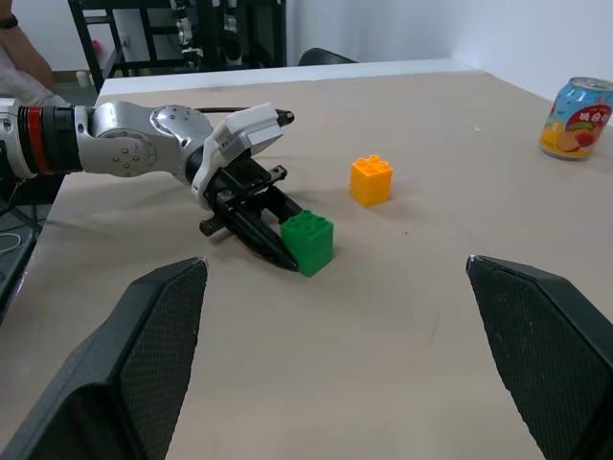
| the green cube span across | 3.9cm |
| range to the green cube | 29.0cm |
